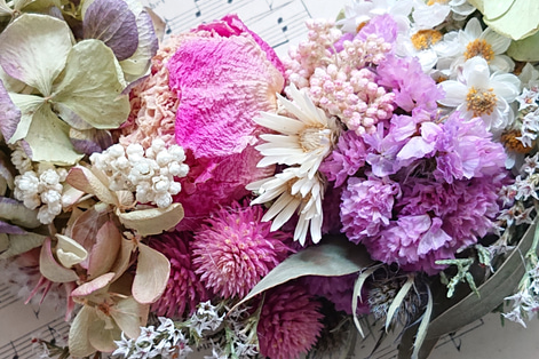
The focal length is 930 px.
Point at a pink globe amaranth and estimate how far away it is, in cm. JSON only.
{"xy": [237, 249], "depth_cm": 22.8}
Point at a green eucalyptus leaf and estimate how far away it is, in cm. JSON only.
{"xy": [316, 263], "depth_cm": 23.4}
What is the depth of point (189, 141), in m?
0.228
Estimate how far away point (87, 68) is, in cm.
23.2
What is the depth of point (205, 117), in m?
0.229
